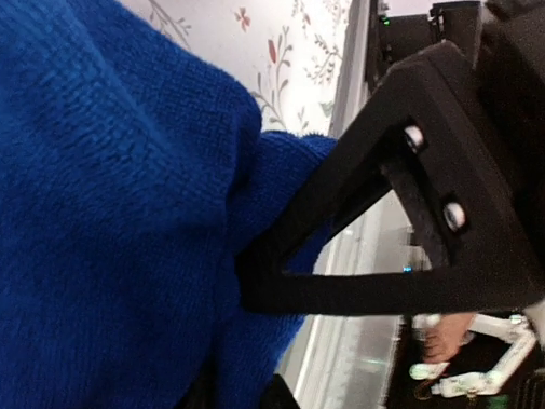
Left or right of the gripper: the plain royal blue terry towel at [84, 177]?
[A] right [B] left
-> [B] left
